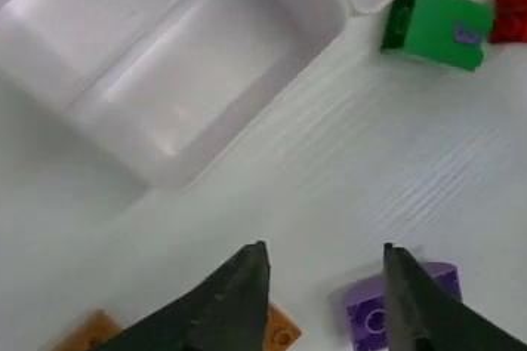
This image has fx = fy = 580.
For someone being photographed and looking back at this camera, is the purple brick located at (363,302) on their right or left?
Left.
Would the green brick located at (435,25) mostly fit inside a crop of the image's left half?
No.
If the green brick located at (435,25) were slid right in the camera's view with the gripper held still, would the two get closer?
No.
